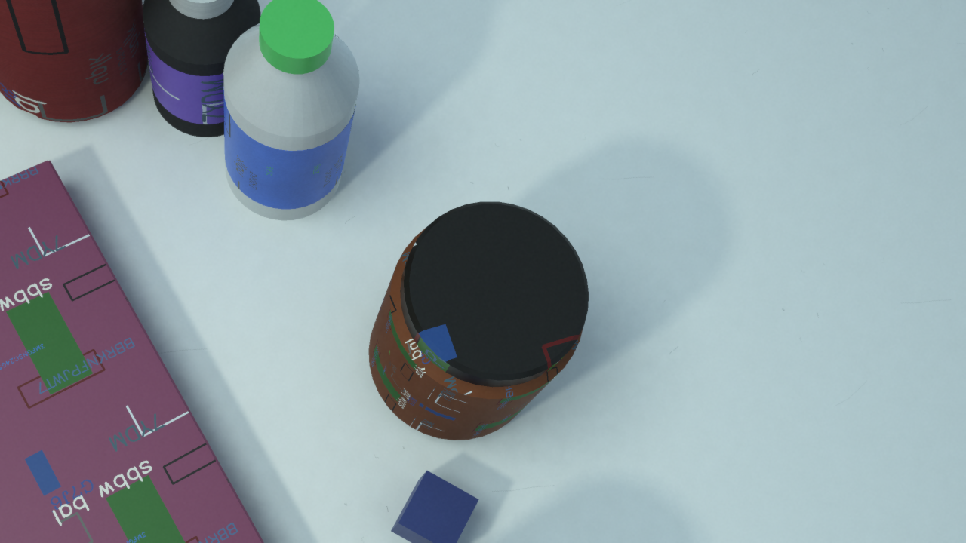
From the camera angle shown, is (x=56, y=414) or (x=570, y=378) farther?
(x=570, y=378)

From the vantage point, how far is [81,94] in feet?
1.844

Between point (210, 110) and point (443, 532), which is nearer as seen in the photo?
point (443, 532)

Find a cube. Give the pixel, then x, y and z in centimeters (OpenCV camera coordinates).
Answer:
(435, 512), at (-2.2, 10.9, 53.4)

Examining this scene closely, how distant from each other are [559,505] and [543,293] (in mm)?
135

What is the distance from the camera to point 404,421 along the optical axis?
22.22 inches

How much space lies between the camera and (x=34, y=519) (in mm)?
497

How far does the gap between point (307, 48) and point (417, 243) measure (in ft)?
0.296

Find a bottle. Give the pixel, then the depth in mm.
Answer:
[288, 110], 499 mm

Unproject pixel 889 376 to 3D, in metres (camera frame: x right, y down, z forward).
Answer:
(0.218, 0.057, 0.633)

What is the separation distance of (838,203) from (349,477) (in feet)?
1.030

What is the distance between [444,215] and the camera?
0.493 m

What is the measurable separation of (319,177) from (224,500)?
15.5cm

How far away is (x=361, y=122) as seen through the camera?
62.2cm

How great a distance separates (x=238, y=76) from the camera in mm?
502

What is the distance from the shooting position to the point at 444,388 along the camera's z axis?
0.491 m

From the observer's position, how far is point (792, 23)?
0.700 metres

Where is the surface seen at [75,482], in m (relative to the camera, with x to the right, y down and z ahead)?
(-0.175, 0.090, 0.506)

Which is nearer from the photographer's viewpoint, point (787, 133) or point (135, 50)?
point (135, 50)
